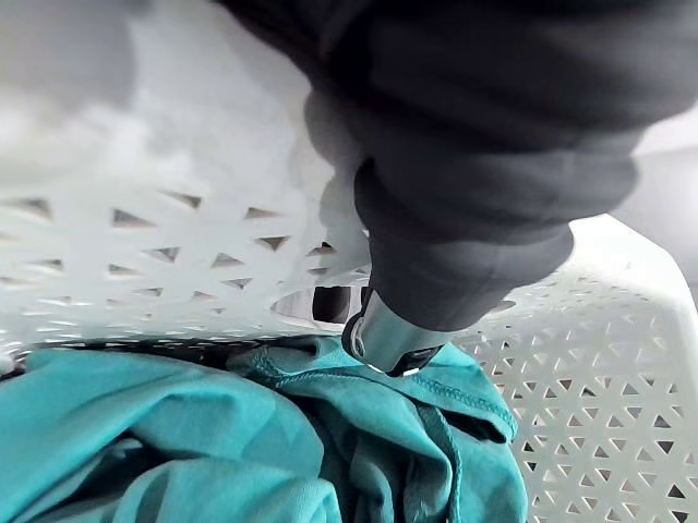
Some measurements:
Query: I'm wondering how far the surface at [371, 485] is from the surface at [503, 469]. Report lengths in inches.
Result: around 2.5 inches
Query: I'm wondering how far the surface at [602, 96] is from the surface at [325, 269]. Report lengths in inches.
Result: around 2.4 inches
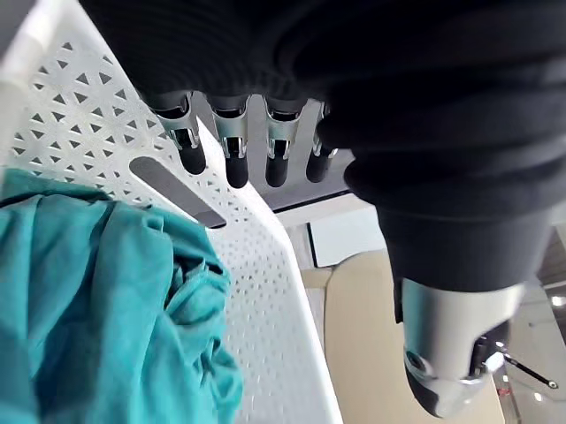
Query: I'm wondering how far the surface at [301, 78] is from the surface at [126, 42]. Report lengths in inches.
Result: around 1.6 inches
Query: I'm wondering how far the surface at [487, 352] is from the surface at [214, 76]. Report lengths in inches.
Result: around 4.9 inches
